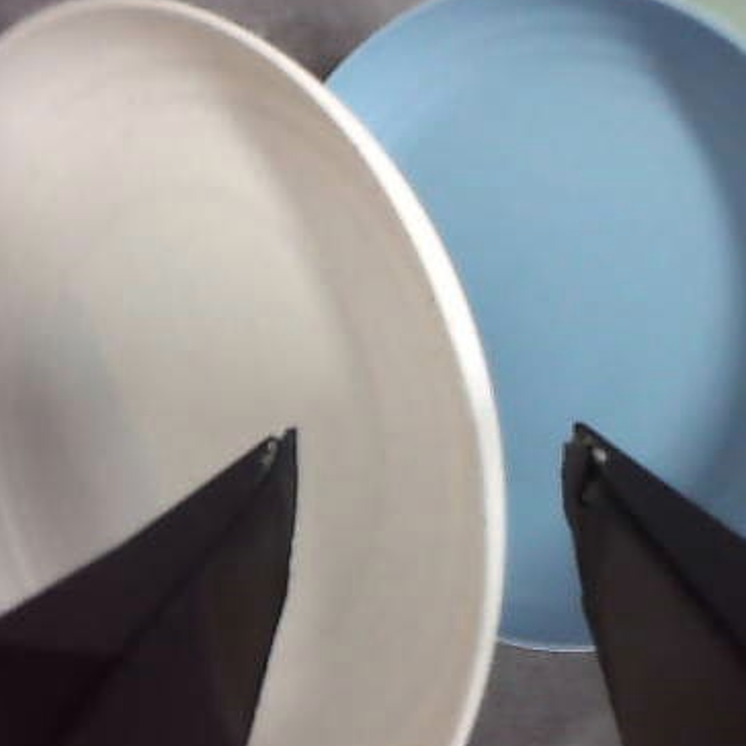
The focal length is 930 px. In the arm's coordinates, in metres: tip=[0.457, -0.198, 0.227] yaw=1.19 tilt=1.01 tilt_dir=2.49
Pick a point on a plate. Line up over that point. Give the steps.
Plate: at (173, 371)
Where the gripper would land: (167, 725)
Offset right in the picture ≈ -0.027 m
Offset up in the picture ≈ 0.064 m
Picture right, in the arm's axes = (cos(yaw), sin(yaw)) = (cos(1.19), sin(1.19)) = (0.372, 0.928)
Picture up, in the arm's axes = (-sin(yaw), cos(yaw)) = (-0.928, 0.372)
Move = offset right * picture right + offset up * picture up = -0.027 * (0.372, 0.928) + 0.064 * (-0.928, 0.372) = (-0.069, -0.001) m
Goal = tip + move = (0.457, -0.198) + (-0.069, -0.001) = (0.388, -0.199) m
Distance to move = sqrt((-0.069)^2 + (-0.001)^2) = 0.069 m
Already lined up (within 0.02 m)? 0.069 >= 0.02, so no
